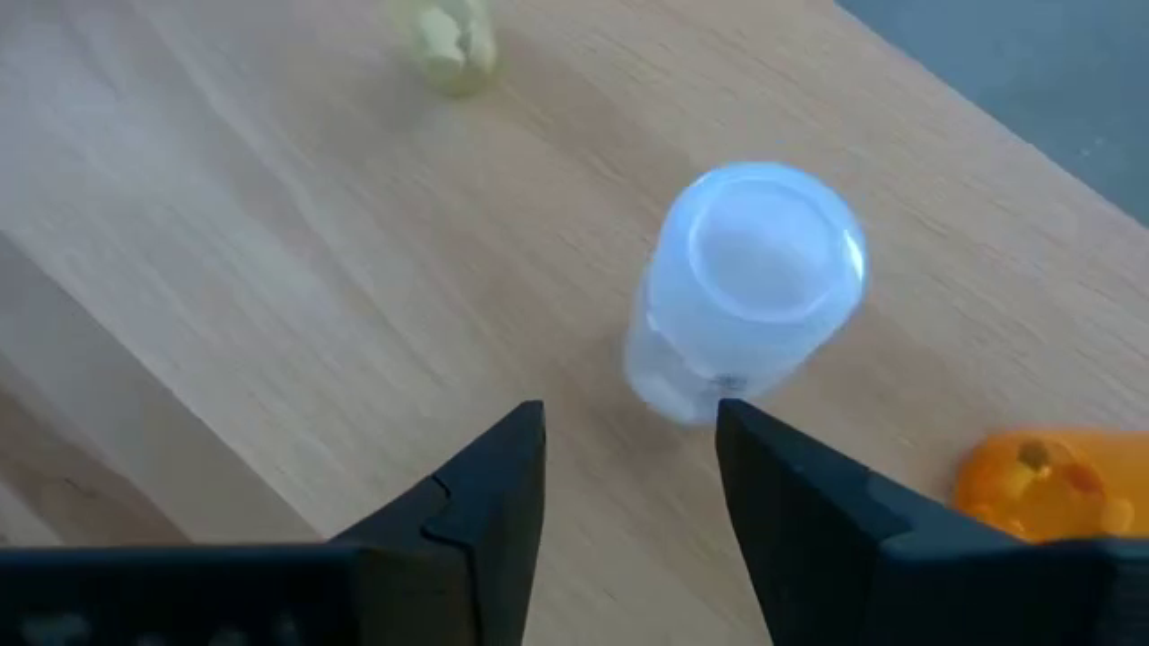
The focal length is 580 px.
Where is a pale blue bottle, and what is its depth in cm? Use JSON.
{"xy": [745, 288], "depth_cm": 9.1}
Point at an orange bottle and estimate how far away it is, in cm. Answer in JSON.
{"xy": [1033, 481], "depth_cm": 13.1}
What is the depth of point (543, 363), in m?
0.15
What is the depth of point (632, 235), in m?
0.15
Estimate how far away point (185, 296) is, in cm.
15.4
